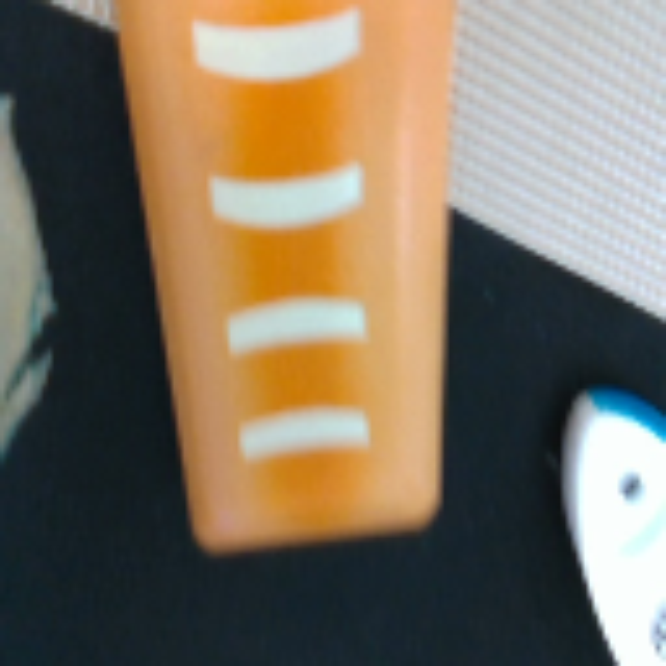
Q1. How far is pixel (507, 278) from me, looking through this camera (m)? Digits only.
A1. 0.133

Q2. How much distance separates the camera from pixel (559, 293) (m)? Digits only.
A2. 0.134

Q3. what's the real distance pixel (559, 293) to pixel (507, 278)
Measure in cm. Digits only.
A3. 1.1

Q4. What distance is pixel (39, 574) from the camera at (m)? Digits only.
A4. 0.156

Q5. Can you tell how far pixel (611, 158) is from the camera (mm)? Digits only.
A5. 126

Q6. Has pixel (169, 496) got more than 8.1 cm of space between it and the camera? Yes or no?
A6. Yes

